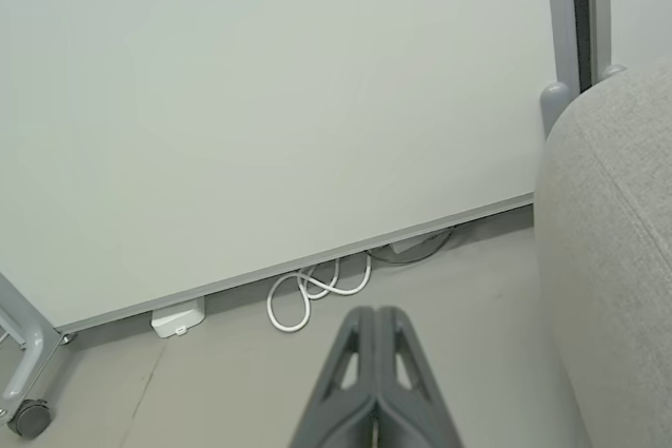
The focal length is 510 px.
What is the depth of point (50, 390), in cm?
93.7
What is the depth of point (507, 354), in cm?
69.2
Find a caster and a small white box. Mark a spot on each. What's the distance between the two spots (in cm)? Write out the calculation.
Caster: pixel (31, 419), depth ≈ 84.3 cm
Small white box: pixel (180, 316), depth ≈ 94.3 cm
Difference in the image plane ≈ 27.2 cm
Depth difference = 94.3 - 84.3 = 10.0 cm
Distance = √(difference in the image plane² + depth difference²) = √(27.2² + 10.0²) = 29.0 cm
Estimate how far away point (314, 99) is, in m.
0.695
